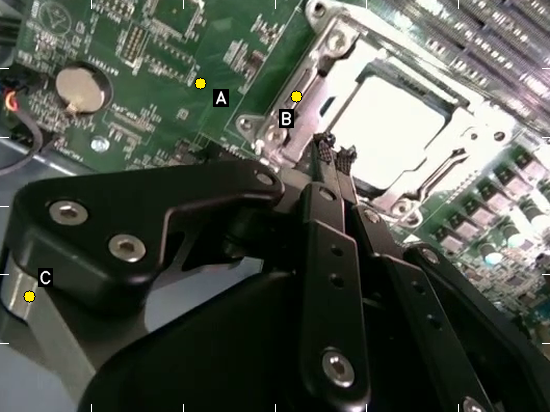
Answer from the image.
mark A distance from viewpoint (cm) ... 17.0
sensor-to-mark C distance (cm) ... 7.6
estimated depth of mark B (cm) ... 16.3
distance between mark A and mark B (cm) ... 4.1
